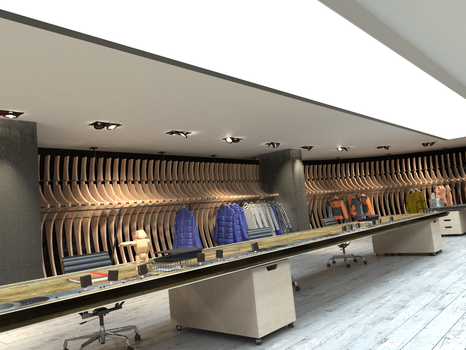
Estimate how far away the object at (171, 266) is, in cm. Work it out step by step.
Endpoints: (147, 267), (191, 262)
Physical size ≈ 31.4 cm
Size in the image = √((191 − 147)² + (267 − 262)²) = 44 px
Focal length ≈ 400 px
Distance = focal length × physical size / size in the image = 400 × 31.4 / 44 = 285.5 cm
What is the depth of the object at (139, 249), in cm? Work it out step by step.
Endpoints: (119, 244), (137, 269)
Physical size ≈ 24.0 cm
Size in the image = √((137 − 119)² + (269 − 244)²) = 31 px
Distance = focal length × physical size / size in the image = 400 × 24.0 / 31 = 309.7 cm
